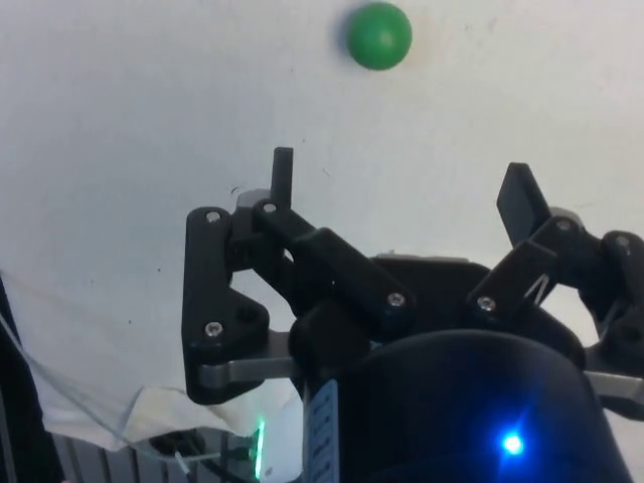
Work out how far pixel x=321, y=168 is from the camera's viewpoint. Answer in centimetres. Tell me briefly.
The camera is separated from pixel x=321, y=168 by 51.2cm.
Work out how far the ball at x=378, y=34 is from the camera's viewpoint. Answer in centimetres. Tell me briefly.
The camera is separated from the ball at x=378, y=34 by 39.8cm.
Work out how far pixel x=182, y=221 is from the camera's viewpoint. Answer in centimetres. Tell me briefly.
The camera is separated from pixel x=182, y=221 by 55.4cm.
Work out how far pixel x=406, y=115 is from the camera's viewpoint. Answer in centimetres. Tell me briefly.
The camera is separated from pixel x=406, y=115 by 47.7cm.
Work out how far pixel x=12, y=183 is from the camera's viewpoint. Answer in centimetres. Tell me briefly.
The camera is separated from pixel x=12, y=183 by 53.1cm.
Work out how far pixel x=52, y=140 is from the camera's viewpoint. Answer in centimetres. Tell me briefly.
The camera is separated from pixel x=52, y=140 by 50.2cm.
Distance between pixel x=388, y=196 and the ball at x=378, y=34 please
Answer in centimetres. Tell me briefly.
The ball at x=378, y=34 lies at a distance from pixel x=388, y=196 of about 16.1cm.
